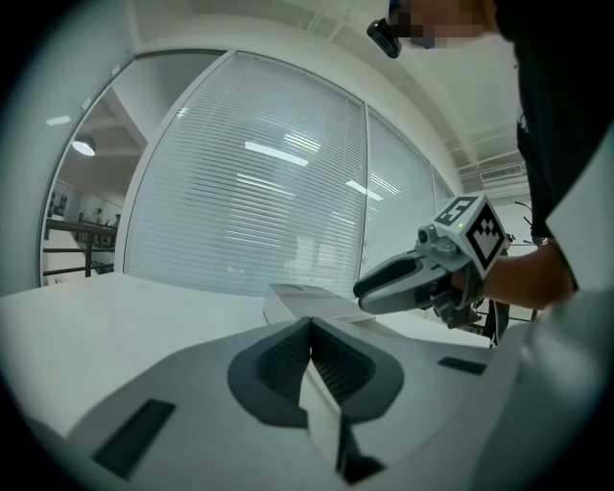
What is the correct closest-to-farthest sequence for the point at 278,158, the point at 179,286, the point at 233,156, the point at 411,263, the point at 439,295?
1. the point at 439,295
2. the point at 411,263
3. the point at 179,286
4. the point at 233,156
5. the point at 278,158

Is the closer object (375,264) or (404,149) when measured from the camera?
(375,264)

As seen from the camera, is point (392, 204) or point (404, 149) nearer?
point (392, 204)

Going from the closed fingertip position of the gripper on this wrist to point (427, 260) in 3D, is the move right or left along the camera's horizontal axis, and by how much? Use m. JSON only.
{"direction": "right", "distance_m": 0.143}

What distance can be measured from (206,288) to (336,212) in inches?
25.92

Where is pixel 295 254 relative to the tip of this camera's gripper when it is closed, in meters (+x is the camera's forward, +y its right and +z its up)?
(0.506, -0.061, 0.014)

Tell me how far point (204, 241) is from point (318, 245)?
0.47m

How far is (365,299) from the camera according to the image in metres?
0.17

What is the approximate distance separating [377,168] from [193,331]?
45.57 inches

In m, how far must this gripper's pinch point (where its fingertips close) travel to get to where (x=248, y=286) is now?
0.51

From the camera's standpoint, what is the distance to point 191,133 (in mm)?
433

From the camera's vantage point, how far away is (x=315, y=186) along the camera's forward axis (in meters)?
0.66

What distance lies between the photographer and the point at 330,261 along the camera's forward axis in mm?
680

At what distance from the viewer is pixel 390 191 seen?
88.2 centimetres

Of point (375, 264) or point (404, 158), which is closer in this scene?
point (375, 264)

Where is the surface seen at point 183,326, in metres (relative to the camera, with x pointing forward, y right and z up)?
(0.233, -0.272, -0.177)

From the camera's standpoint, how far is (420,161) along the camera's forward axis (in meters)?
1.14

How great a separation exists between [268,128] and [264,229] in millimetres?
501

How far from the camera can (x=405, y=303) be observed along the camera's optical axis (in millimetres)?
141

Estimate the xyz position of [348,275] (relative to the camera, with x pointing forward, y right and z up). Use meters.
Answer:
(0.720, 0.208, -0.156)

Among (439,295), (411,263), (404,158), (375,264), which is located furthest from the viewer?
(404,158)

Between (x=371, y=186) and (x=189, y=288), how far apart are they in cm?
104.7

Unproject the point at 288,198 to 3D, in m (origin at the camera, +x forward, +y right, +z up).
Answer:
(0.607, -0.086, 0.202)

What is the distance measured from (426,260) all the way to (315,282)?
53.0cm

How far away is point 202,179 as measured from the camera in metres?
0.47

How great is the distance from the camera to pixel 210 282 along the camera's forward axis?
1.581 ft

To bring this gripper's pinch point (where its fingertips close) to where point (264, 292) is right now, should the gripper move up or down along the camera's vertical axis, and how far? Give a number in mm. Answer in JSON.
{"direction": "down", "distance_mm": 141}
